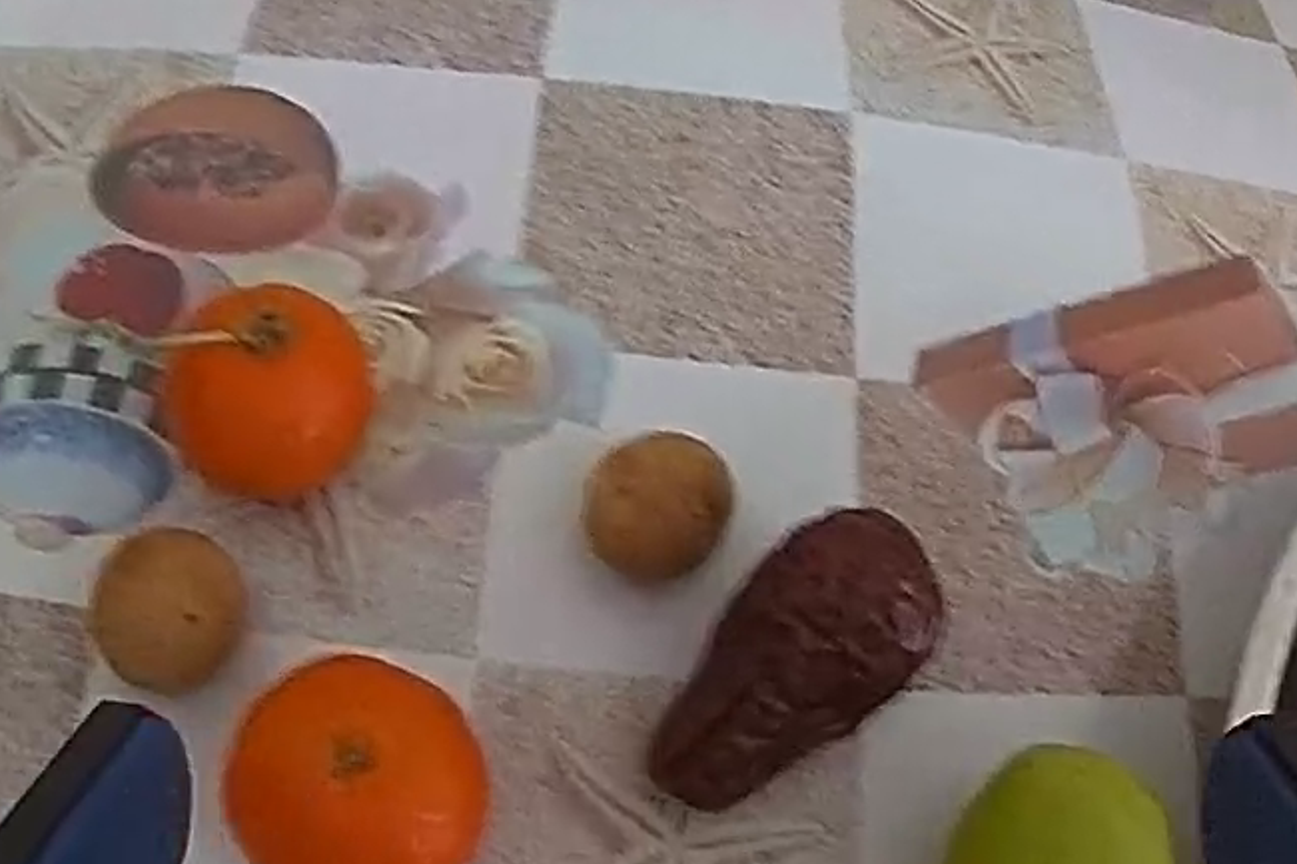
Turn the image upside down: which of the wrinkled brown date at (837, 621) or the tangerine at (360, 775) would now appear lower?
the wrinkled brown date
If columns are counted from the image's right edge, is the tangerine at (360, 775)'s column number minus the wrinkled brown date at (837, 621)'s positive or negative?
positive
To move the tangerine at (360, 775) toward the middle of the image, do I slide it right or left?
right
